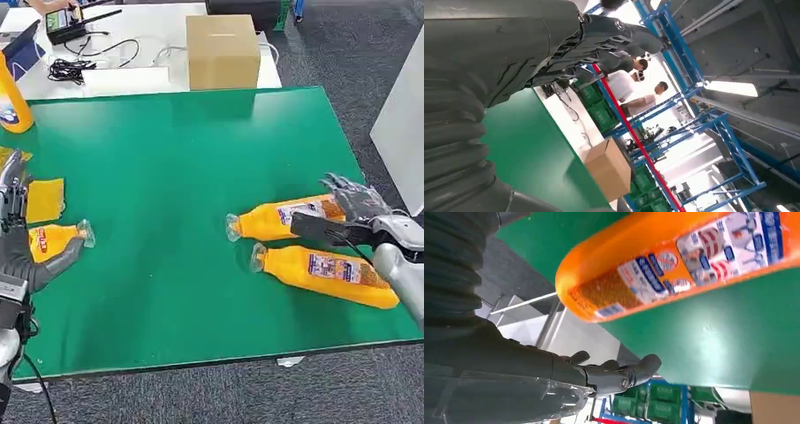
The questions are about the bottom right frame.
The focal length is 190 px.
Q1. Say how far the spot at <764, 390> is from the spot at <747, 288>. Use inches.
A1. Roughly 15.4 inches in a straight line.

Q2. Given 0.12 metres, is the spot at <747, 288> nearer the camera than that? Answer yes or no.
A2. No

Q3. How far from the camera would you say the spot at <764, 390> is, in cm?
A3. Maybe 45.1 centimetres.

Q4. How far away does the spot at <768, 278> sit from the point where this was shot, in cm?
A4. About 18.4 centimetres from the camera.

